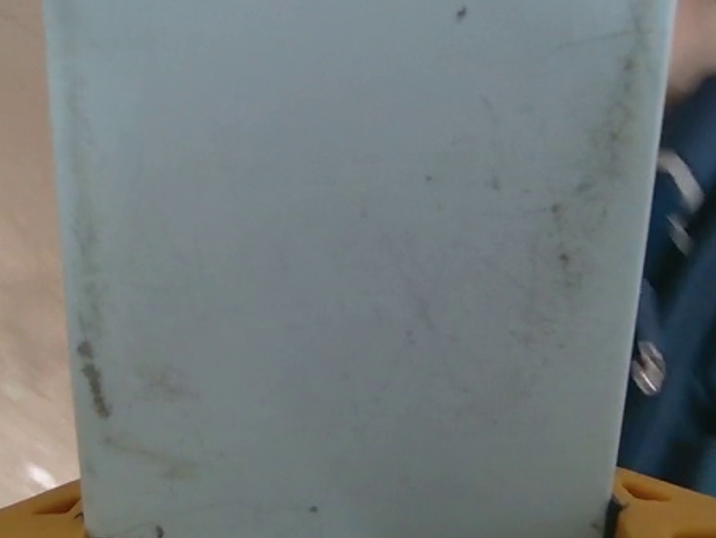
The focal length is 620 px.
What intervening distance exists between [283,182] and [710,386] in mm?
268

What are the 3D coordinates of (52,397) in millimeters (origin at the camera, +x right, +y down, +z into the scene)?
(-91, 38, 180)

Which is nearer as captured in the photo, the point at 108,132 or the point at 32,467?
the point at 108,132

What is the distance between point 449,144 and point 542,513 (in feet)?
0.145

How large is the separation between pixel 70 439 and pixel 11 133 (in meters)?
0.091

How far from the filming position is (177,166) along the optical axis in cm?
6.2

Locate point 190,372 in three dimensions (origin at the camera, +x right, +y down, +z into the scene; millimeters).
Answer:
(-18, 11, 66)

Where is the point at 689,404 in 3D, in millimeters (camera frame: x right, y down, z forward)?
(143, 58, 268)

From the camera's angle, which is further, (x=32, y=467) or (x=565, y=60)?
(x=32, y=467)

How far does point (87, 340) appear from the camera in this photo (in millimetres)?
65

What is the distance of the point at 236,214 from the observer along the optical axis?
0.064 metres

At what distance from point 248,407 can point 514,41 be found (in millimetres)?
48

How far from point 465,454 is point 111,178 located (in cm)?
4.9

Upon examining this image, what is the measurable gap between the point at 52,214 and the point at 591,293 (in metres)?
0.153

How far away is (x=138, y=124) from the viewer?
0.061 metres

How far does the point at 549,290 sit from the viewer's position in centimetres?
7.0

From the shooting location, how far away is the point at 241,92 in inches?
2.44

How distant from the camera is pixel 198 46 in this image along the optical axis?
0.200ft

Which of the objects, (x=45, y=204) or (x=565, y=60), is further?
(x=45, y=204)

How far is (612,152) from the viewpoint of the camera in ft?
0.226

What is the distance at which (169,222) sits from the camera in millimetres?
63
